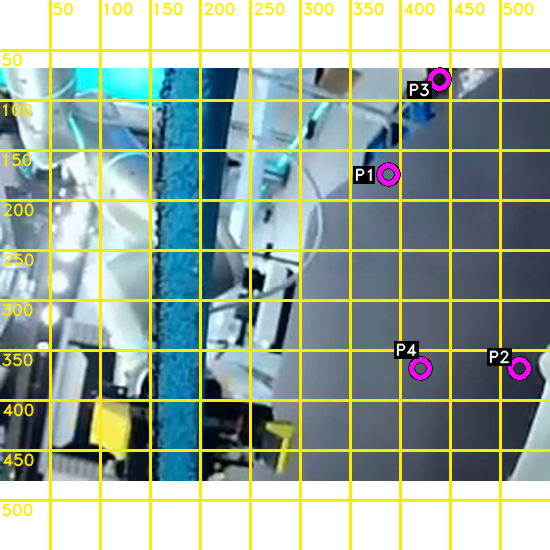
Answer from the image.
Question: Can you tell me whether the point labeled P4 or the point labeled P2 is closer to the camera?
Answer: The point labeled P2

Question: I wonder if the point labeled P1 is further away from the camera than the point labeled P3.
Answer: No

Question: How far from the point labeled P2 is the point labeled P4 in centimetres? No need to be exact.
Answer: Approx. 16 centimetres

